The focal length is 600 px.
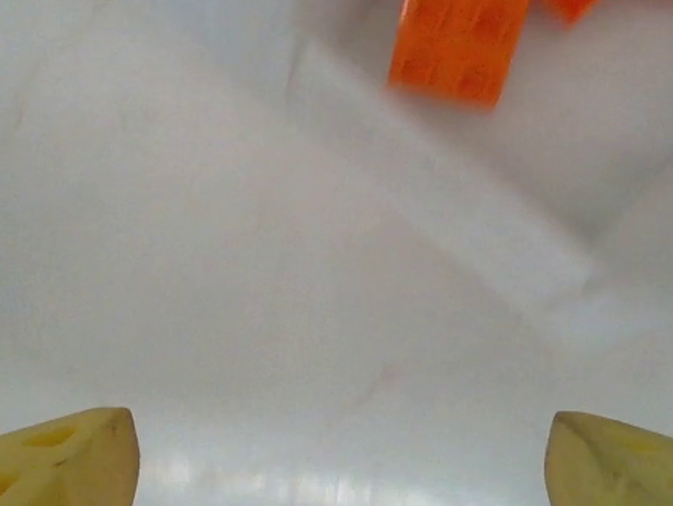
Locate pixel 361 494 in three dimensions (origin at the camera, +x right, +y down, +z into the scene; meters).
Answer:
(0.008, 0.082, 0.209)

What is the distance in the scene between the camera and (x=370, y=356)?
0.203 meters

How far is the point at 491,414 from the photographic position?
0.646 ft

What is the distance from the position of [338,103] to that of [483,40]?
0.042m

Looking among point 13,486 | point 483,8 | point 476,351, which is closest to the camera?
point 13,486

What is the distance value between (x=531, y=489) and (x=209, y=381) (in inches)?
4.48

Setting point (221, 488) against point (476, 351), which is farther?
point (221, 488)

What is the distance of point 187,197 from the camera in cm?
20.9

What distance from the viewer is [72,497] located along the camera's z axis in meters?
0.075

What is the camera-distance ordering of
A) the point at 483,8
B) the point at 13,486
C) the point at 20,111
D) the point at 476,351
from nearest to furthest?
1. the point at 13,486
2. the point at 483,8
3. the point at 476,351
4. the point at 20,111

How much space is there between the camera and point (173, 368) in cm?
21.8

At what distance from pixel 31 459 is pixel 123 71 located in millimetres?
166

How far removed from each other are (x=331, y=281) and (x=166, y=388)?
0.243 ft

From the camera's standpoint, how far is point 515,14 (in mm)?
150

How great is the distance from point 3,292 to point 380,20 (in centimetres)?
17.2

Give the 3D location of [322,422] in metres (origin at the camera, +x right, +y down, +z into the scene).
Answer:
(-0.005, 0.058, 0.209)

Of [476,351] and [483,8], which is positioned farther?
[476,351]

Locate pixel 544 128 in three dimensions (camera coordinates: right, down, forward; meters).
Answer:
(0.063, -0.038, 0.182)

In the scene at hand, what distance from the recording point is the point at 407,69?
0.529 feet

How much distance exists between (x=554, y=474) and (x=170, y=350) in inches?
6.11

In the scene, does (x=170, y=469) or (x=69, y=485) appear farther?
(x=170, y=469)

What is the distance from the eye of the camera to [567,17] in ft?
0.528

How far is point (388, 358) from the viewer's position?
0.202 meters
